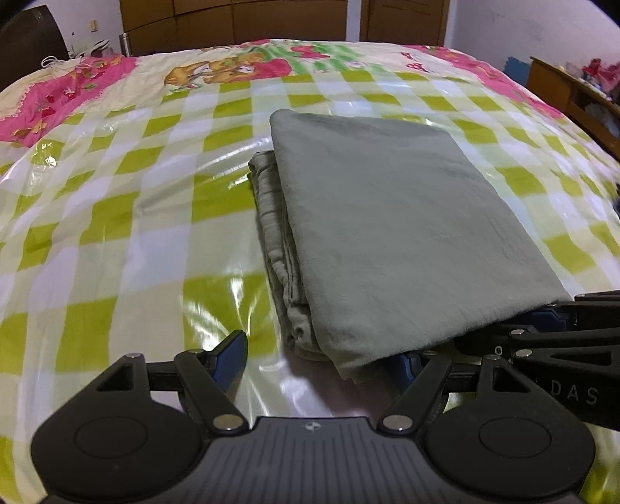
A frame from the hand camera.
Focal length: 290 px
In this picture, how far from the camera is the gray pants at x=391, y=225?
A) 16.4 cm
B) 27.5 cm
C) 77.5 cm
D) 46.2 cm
A
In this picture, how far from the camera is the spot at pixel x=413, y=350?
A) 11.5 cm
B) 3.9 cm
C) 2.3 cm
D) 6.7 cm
A
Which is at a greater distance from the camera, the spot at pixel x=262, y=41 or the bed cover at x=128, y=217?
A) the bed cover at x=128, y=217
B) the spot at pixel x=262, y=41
B
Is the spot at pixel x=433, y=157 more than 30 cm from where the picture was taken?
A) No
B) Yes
A
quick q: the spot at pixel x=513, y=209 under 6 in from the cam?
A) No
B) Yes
A
